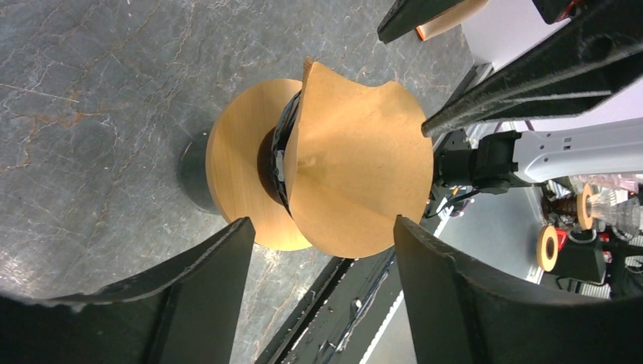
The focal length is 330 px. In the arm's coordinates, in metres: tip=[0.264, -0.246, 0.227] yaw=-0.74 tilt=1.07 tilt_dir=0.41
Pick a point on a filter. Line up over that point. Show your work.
Filter: pixel (357, 174)
Going straight down, the gripper lands at: (310, 222)
Error right in the picture ≈ 0.055 m
Error up in the picture ≈ 0.027 m
Picture right, in the arm's axes = (cos(yaw), sin(yaw)) = (cos(-0.74), sin(-0.74)) = (0.738, -0.674)
Picture up, in the arm's axes = (-sin(yaw), cos(yaw)) = (0.674, 0.738)
Move = error right × picture right + error up × picture up = 0.055 × (0.738, -0.674) + 0.027 × (0.674, 0.738) = (0.059, -0.017) m
New position = tip + move = (0.264, -0.246) + (0.059, -0.017) = (0.323, -0.263) m
Distance to move = √(0.059² + (-0.017)²) = 0.061 m
Already lined up (within 0.02 m)? 0.061 ≥ 0.02, so no
